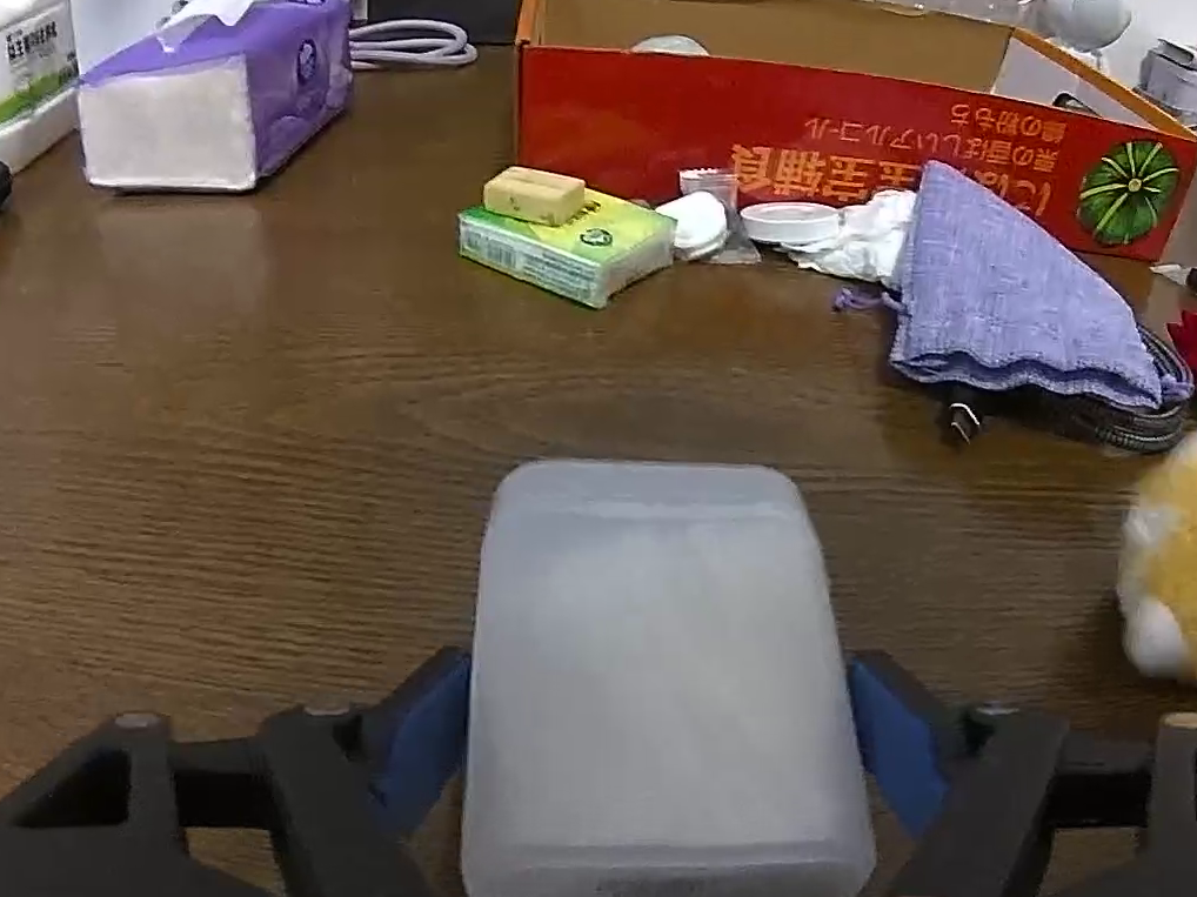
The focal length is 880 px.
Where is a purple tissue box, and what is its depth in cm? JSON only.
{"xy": [212, 100], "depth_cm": 32.6}
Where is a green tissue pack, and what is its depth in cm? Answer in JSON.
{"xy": [564, 247], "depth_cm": 29.3}
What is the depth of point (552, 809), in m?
0.103
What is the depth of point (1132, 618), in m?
0.180
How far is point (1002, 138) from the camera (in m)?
0.352
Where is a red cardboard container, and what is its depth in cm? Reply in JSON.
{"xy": [788, 124], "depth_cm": 34.7}
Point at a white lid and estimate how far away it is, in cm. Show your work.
Position in the image: (788, 226)
Opposite edges: (743, 226), (838, 226)
Apparent span = 838 - 743 = 95 px
True span ~ 3.8 cm
Distance = focal length * true span / apparent span = 880 * 3.8 / 95 = 35.2 cm
